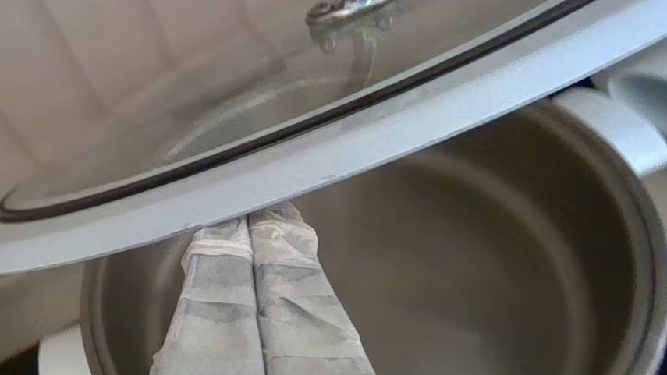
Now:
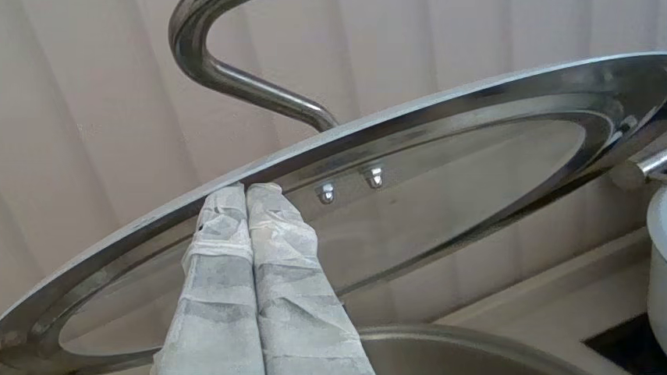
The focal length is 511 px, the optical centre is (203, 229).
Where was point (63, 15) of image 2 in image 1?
out of view
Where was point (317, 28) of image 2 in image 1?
out of view
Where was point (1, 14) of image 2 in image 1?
out of view
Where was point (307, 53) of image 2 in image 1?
out of view
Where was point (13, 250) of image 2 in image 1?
out of view
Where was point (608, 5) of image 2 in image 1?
out of view
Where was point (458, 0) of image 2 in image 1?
out of view
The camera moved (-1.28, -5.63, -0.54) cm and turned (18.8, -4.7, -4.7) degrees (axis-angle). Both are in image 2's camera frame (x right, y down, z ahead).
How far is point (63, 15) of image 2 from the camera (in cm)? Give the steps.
Same point in image 1: out of view, so can't triangulate
Depth ~ 36.3 cm
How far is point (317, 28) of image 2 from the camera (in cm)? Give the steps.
Same point in image 1: out of view, so can't triangulate
Depth ~ 40.2 cm
